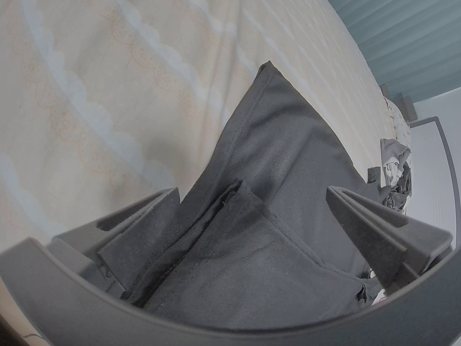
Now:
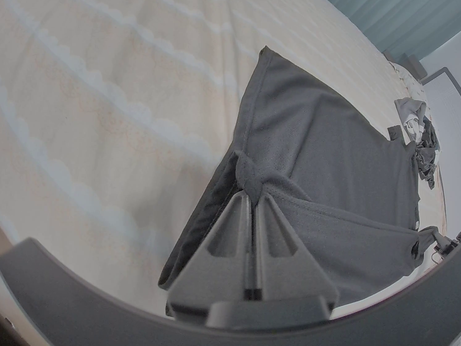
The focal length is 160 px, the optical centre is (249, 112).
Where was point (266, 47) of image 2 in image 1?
[269, 62]
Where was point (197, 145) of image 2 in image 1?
[158, 172]
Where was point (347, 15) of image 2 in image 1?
[357, 42]
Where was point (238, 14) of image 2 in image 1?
[248, 15]
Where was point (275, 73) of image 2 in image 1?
[272, 94]
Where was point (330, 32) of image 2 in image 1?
[337, 57]
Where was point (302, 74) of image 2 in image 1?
[299, 101]
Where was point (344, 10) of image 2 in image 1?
[355, 35]
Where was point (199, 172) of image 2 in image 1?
hidden
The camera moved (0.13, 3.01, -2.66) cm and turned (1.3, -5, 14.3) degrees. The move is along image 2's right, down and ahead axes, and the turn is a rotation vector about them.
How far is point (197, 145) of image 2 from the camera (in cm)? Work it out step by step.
In image 1: (158, 172)
Lens distortion: too large to triangulate
Estimated depth ≈ 12.8 cm
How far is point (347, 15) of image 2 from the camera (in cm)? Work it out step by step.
In image 1: (357, 42)
Lens distortion: too large to triangulate
Estimated depth ≈ 121.9 cm
